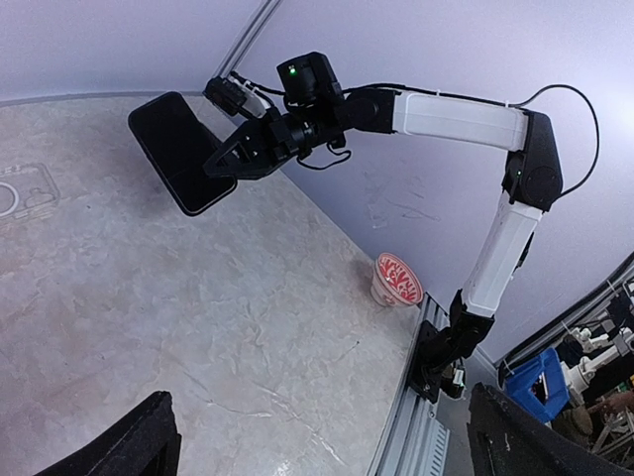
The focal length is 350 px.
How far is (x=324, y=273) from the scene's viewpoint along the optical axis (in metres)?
0.590

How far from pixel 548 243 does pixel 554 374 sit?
1.307 feet

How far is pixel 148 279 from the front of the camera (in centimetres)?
35.9

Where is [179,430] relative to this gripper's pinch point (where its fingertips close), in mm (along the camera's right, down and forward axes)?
(-127, 123, 174)

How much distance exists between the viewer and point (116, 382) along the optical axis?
0.260m

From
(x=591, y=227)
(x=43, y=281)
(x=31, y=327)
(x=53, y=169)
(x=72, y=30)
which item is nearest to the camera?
(x=31, y=327)

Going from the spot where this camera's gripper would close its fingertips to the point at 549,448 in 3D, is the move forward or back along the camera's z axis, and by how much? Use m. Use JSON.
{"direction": "back", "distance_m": 0.040}

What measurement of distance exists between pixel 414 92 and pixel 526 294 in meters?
0.559

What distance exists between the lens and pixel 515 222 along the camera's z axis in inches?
16.94

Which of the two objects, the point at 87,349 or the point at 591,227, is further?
the point at 591,227

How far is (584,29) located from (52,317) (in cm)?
96.3

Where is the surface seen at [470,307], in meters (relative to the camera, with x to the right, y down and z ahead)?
(0.238, 0.108, 0.508)

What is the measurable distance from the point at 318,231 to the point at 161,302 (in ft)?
1.225

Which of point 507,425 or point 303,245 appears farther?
point 303,245

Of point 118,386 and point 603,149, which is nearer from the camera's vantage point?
point 118,386

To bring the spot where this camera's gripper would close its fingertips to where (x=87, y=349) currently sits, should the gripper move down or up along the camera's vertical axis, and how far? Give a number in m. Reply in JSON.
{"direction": "down", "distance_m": 0.050}

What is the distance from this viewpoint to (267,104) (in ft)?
1.370

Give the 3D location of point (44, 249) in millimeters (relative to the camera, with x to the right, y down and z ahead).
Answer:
(-285, 11, 287)

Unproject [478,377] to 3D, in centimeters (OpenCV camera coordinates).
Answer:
(35.6, 30.7, 68.1)

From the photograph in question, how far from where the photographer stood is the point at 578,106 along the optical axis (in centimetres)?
54.1

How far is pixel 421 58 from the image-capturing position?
640 millimetres

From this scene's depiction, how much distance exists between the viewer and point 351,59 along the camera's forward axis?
27.38 inches

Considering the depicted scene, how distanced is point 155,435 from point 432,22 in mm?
779

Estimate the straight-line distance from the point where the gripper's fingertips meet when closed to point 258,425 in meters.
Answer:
0.275

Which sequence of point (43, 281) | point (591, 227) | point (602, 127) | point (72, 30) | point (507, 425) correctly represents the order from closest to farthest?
point (507, 425)
point (43, 281)
point (72, 30)
point (602, 127)
point (591, 227)

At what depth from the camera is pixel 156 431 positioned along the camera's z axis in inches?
3.14

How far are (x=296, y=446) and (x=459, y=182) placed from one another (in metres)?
0.594
